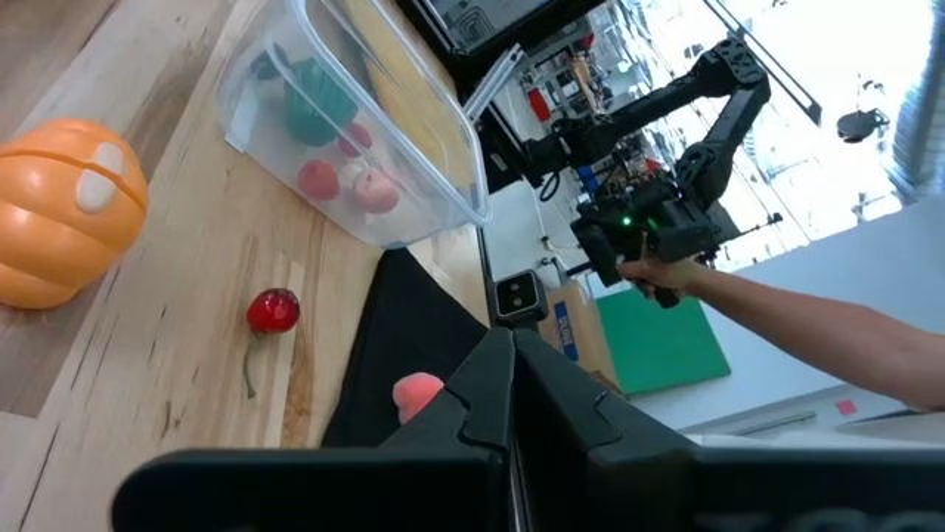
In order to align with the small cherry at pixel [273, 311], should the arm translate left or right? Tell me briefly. Left, no doubt.
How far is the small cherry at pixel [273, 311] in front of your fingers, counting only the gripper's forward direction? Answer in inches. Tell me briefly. 4.1 in in the pointing direction.
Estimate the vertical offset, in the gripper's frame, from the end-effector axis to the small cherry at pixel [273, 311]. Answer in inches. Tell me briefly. Go 1.5 in down.
